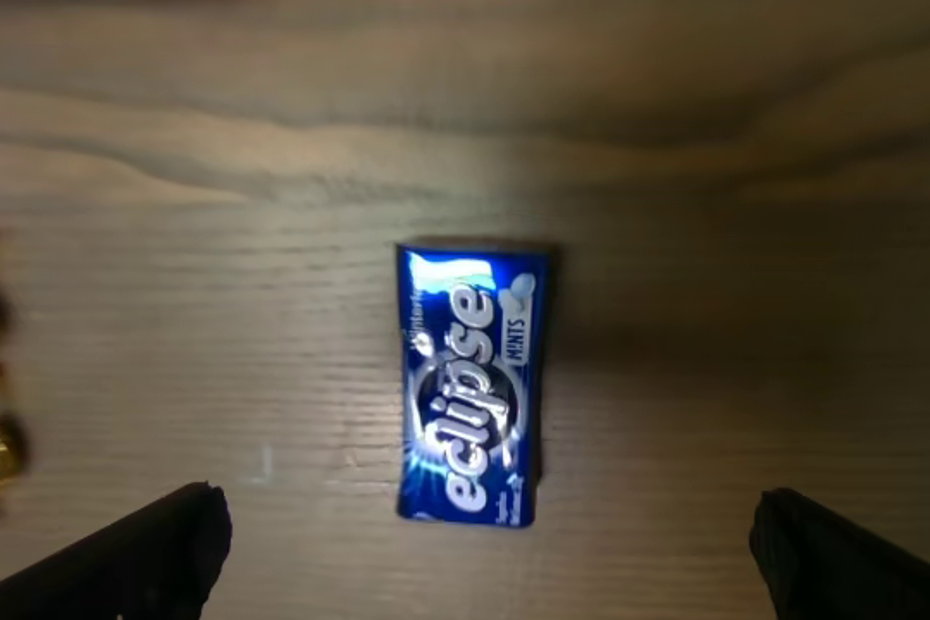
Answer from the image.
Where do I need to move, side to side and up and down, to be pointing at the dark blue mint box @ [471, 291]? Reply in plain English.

To aim the arm at the dark blue mint box, jog it 0.8 centimeters left and 1.2 centimeters up.

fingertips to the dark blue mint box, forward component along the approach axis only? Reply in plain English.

The forward distance from the fingertips along the gripper's pointing direction to the dark blue mint box is 5.4 centimeters.

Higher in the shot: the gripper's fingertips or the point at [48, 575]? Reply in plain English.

In the shot, the gripper's fingertips appear higher than the point at [48, 575].

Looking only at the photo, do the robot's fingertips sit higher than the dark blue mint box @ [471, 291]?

No.

